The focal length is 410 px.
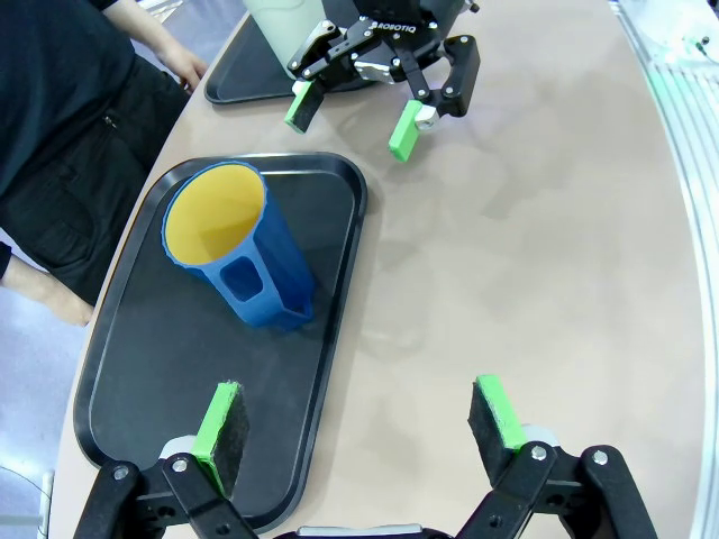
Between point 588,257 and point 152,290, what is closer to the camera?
point 588,257

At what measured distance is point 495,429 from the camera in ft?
0.342

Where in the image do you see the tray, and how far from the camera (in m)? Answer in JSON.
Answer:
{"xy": [130, 370], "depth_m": 0.351}

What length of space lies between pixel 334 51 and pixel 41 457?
206.0cm

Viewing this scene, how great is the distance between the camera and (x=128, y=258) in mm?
406

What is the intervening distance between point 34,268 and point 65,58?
0.299 m

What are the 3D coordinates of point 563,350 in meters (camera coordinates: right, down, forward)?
(0.152, 0.054, 0.274)

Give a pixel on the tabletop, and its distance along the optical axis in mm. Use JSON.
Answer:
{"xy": [528, 259], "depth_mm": 309}

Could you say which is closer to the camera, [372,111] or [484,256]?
[484,256]

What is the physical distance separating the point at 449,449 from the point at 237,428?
0.187 meters

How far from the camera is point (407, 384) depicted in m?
0.293

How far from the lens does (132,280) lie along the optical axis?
396mm

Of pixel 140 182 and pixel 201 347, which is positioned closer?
pixel 201 347

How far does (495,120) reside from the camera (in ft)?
1.215

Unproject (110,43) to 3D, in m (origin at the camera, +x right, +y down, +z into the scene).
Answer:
(-0.340, -0.321, 0.415)

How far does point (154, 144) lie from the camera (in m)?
0.512

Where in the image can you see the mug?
[240,245]

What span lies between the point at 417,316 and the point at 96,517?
26.5cm

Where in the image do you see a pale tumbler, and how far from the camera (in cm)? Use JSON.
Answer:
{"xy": [279, 15], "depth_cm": 36.3}

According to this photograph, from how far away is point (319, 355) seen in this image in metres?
0.315

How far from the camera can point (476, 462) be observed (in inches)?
10.18
